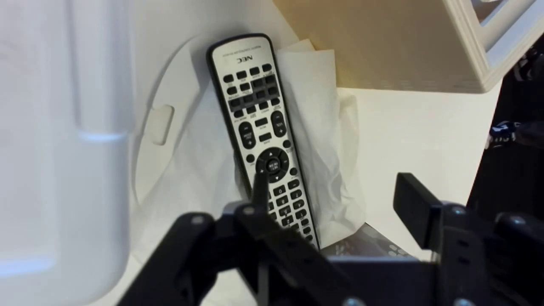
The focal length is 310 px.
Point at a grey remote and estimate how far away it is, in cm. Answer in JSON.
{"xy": [244, 75], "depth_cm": 22.6}
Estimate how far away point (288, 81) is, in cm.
24.0
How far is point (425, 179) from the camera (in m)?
0.358
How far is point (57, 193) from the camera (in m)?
0.113
